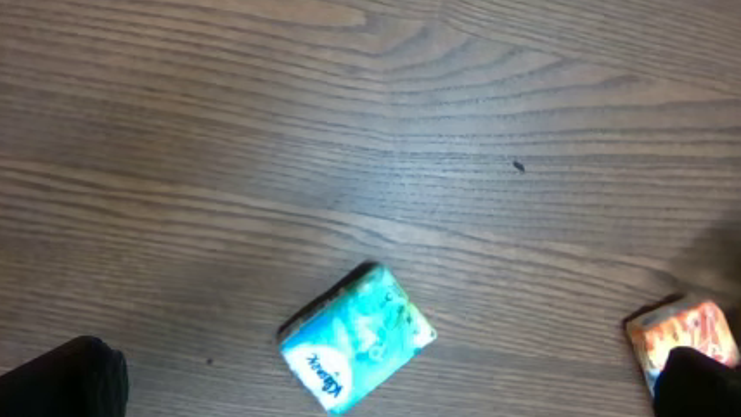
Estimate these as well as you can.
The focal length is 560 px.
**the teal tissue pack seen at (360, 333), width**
Something like 2.9 in.

